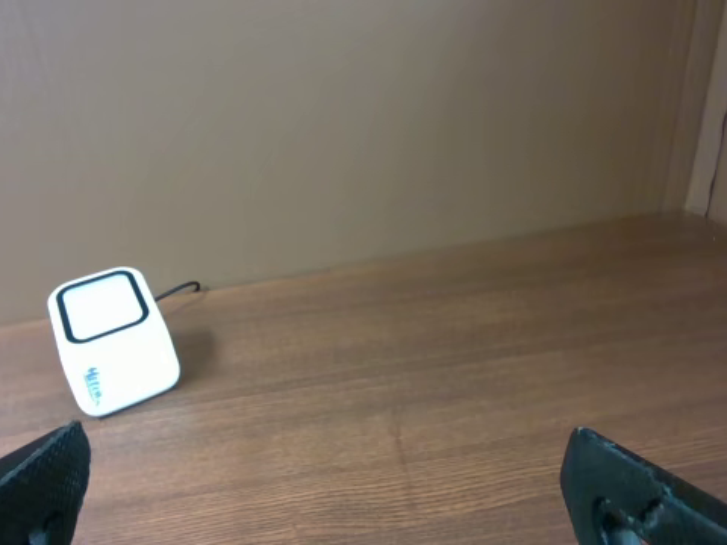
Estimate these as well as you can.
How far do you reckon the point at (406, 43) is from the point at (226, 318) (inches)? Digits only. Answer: 14.7
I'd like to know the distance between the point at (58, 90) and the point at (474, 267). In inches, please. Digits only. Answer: 20.3
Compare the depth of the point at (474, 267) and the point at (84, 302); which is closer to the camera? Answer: point at (84, 302)
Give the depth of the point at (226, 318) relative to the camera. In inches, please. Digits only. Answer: 21.8
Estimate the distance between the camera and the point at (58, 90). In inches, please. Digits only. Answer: 19.9
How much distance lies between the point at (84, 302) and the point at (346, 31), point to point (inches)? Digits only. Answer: 15.5
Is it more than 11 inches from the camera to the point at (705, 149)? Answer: yes
